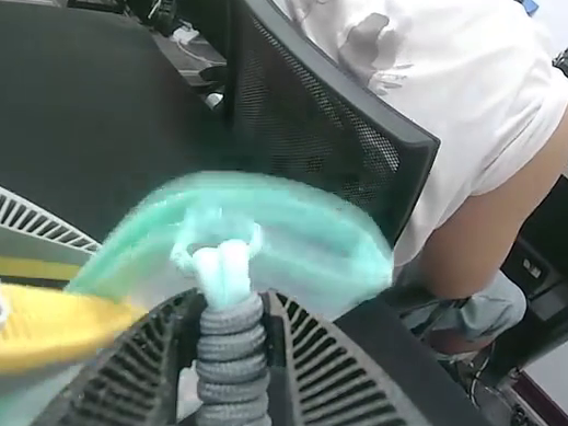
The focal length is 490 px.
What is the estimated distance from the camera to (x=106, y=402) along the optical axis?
0.086m

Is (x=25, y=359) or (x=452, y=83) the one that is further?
(x=452, y=83)

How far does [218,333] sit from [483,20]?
1.547 feet

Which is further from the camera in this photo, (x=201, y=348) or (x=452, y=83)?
(x=452, y=83)

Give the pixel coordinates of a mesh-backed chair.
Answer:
(326,127)

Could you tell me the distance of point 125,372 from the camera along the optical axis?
0.308 feet

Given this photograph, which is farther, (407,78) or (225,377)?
(407,78)

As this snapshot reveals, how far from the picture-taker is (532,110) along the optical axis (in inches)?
18.67

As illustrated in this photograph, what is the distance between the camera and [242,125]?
565mm

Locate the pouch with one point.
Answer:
[284, 238]

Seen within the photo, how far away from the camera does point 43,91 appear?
1.516 feet

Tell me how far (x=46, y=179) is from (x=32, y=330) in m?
0.310

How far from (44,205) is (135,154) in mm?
103

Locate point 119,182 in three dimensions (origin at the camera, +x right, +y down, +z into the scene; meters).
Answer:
(-0.143, -0.027, 0.431)

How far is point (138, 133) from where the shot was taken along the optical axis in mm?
482

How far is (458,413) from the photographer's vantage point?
431 mm

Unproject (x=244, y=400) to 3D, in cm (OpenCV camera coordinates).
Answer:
(-0.9, 4.4, 11.6)

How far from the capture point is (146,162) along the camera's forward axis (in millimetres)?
461

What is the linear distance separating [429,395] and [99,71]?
450 millimetres

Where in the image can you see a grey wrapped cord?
[230,345]
